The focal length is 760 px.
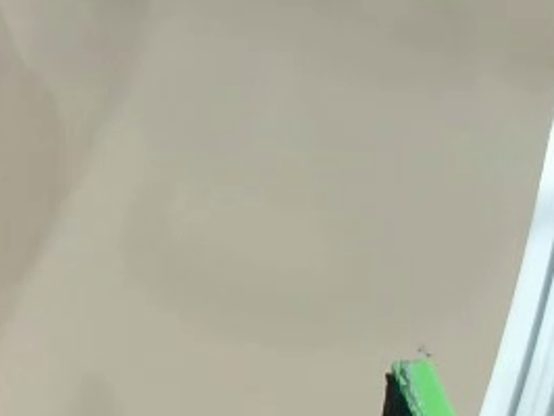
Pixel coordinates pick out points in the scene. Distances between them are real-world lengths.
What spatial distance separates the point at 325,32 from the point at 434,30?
0.068 meters

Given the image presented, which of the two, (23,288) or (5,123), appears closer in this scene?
(23,288)

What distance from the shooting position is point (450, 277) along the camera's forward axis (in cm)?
38.6

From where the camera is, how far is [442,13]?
449 millimetres

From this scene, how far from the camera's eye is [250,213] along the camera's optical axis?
0.385 meters

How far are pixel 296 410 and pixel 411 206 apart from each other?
124 mm

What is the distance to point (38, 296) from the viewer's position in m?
0.355

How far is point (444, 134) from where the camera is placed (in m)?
0.417

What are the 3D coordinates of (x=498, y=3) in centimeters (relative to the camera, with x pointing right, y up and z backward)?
(14.4, 12.9, -45.9)

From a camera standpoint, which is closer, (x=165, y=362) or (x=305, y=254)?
(x=165, y=362)

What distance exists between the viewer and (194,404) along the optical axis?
1.136 ft

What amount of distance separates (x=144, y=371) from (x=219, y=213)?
89 mm

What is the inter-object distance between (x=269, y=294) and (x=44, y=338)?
112 millimetres

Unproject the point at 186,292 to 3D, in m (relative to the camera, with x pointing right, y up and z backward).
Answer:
(-0.044, -0.041, -0.366)

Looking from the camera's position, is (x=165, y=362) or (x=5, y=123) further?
(x=5, y=123)

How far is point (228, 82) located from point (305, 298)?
5.02 inches

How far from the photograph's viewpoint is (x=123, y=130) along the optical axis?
394 millimetres

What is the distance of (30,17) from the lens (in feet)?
1.356

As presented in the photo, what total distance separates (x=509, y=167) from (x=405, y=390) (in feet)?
1.015

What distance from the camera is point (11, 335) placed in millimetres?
346

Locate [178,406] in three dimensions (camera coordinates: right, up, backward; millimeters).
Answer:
(-45, -94, -345)
